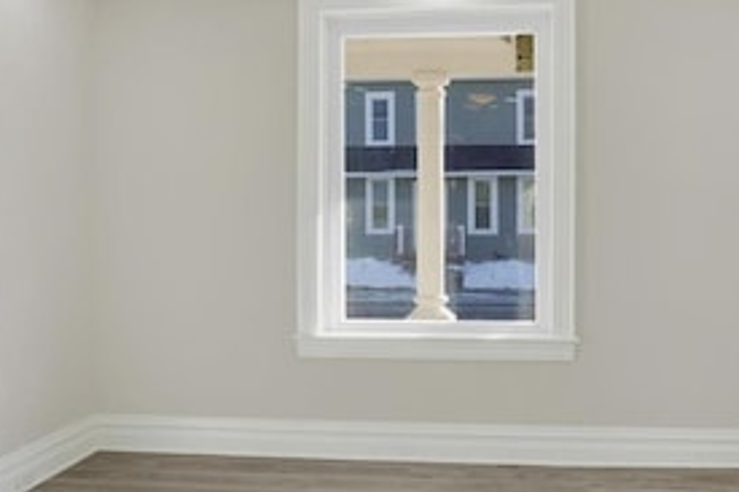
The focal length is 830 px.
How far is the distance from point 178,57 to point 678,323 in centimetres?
289

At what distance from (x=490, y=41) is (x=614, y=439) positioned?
6.92ft

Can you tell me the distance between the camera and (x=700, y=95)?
392 centimetres

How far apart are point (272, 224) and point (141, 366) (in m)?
1.03

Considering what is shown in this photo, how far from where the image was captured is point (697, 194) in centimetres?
395

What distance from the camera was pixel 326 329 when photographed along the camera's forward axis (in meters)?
4.40

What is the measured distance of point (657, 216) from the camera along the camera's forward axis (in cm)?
399

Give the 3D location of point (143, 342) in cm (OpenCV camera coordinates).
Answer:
(-116, 50, 455)

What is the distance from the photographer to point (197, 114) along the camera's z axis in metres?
4.43

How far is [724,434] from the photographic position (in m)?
3.97

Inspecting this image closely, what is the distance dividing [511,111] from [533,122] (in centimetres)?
13

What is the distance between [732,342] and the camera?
156 inches

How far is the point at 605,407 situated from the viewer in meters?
4.07

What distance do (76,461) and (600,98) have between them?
317 cm

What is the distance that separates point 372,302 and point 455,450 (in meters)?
0.87

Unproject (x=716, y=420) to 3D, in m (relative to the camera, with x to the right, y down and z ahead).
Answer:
(1.71, 0.86, 3.99)

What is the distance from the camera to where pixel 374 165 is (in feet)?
14.5

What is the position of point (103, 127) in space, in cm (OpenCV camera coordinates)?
(-137, -63, 452)
